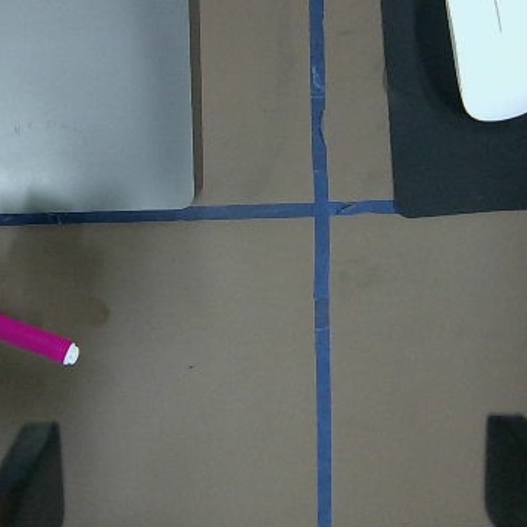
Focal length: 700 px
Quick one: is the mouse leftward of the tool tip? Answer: no
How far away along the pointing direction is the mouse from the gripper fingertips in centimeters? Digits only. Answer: 30.3
